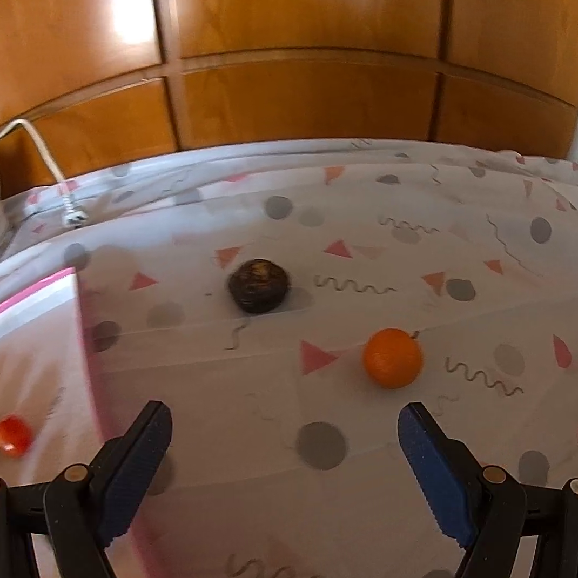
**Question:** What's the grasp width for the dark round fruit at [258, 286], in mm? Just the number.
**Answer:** 44

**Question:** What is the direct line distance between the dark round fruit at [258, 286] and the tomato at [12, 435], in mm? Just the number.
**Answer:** 211

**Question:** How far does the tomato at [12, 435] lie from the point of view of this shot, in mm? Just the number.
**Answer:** 155

